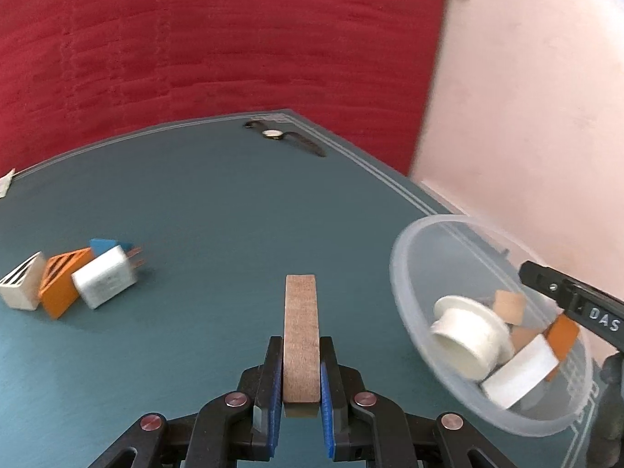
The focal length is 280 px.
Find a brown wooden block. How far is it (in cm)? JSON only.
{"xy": [301, 349], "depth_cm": 10.7}
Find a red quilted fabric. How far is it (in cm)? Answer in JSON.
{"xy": [354, 57], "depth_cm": 55.6}
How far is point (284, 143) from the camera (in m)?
0.421
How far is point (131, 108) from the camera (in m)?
0.415
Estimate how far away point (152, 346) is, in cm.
16.2
